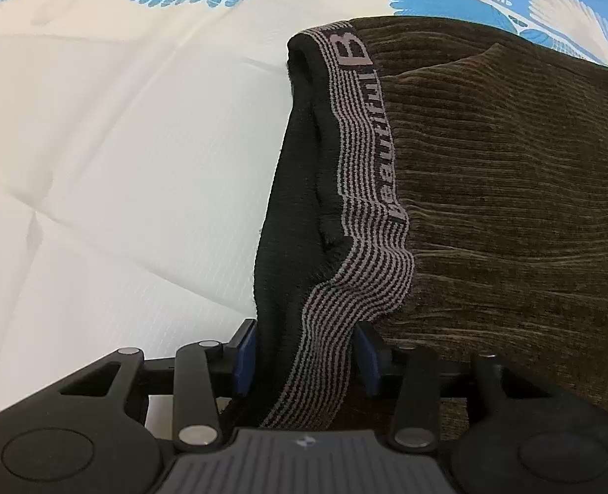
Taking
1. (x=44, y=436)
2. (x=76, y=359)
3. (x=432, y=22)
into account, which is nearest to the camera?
(x=44, y=436)

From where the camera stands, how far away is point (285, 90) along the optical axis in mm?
225

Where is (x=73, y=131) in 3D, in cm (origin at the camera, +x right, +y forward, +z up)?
(-16.1, 21.2, 8.0)

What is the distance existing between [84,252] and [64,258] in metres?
0.015

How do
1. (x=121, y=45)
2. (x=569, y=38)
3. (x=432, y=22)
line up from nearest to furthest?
(x=432, y=22) → (x=121, y=45) → (x=569, y=38)

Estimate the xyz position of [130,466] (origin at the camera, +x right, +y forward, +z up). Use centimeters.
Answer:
(-2.9, 4.9, -3.7)

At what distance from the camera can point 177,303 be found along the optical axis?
182mm

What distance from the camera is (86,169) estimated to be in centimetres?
20.3

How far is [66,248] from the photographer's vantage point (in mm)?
188

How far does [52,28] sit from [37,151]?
0.158 metres

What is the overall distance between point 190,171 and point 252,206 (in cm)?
4.4

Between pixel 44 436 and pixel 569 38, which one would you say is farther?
pixel 569 38

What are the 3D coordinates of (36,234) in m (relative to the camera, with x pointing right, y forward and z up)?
(-0.170, 0.189, 0.007)

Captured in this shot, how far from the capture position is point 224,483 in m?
0.049

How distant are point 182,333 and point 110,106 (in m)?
0.164

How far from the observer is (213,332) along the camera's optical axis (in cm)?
17.9

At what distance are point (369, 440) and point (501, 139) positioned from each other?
195mm

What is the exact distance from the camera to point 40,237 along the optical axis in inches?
7.43

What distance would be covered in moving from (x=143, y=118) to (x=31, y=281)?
0.417 feet

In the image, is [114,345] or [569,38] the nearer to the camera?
[114,345]

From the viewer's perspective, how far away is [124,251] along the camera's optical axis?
189 millimetres

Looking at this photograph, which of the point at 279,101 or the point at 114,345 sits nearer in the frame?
the point at 114,345

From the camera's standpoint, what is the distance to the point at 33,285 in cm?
18.0
